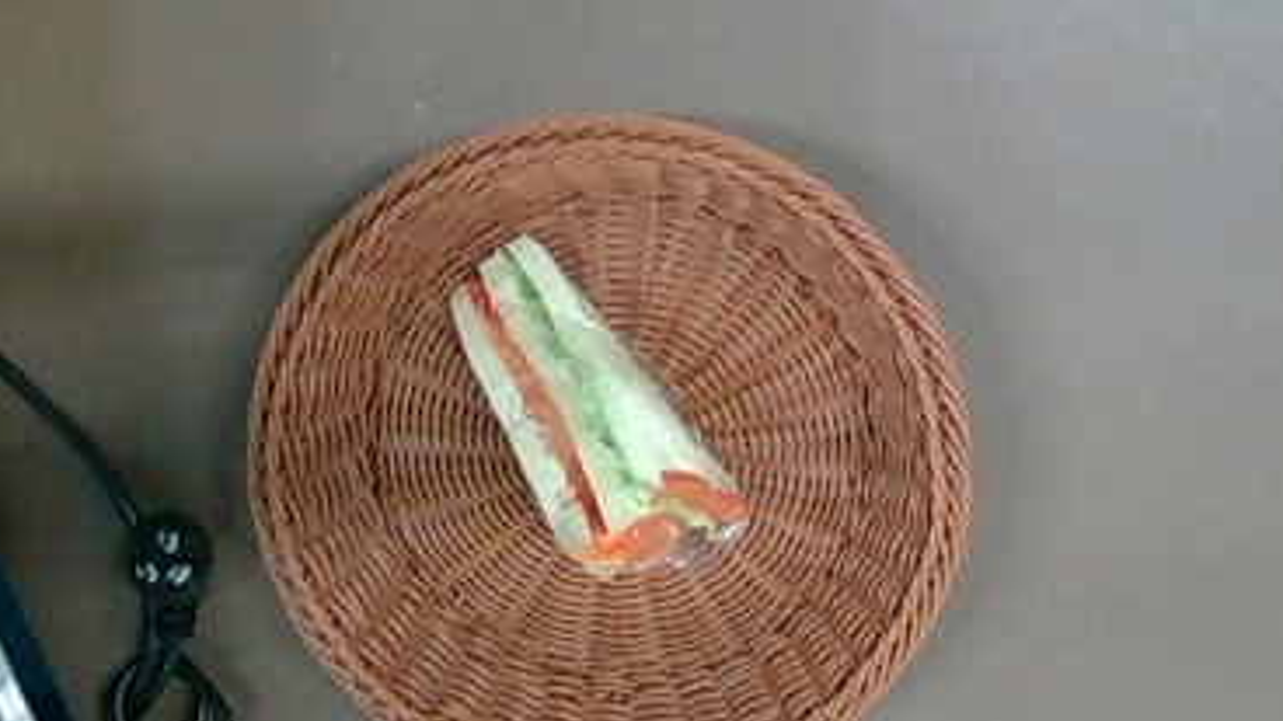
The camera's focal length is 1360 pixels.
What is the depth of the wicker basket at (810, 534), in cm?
55.5
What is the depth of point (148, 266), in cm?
59.5
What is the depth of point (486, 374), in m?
0.533
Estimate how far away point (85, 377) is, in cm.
60.3
